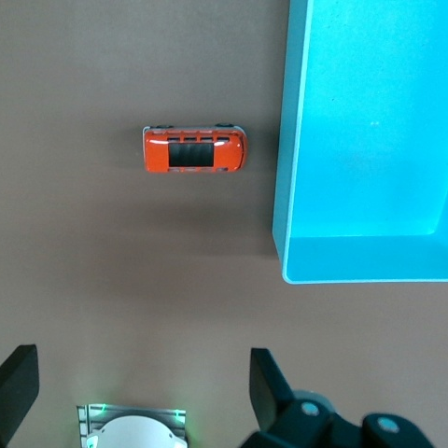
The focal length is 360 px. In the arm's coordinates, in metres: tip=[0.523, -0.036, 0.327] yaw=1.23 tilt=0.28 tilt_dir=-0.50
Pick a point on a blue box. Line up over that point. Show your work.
Blue box: pixel (371, 196)
Where the gripper would land: (171, 174)
Offset right in the picture: about 0.263 m
Offset up in the picture: about -0.029 m
Picture right, in the arm's axes = (cos(yaw), sin(yaw)) = (cos(1.23), sin(1.23)) = (0.334, 0.942)
Picture up, in the arm's axes = (-sin(yaw), cos(yaw)) = (-0.942, 0.334)
Move = offset right * picture right + offset up * picture up = 0.263 * (0.334, 0.942) + (-0.029) * (-0.942, 0.334) = (0.115, 0.238) m
Target = tip + move = (0.523, -0.036) + (0.115, 0.238) = (0.638, 0.202) m
Length of the move = sqrt(0.115^2 + 0.238^2) = 0.264 m
Already lined up (within 0.02 m)? 0.264 >= 0.02, so no
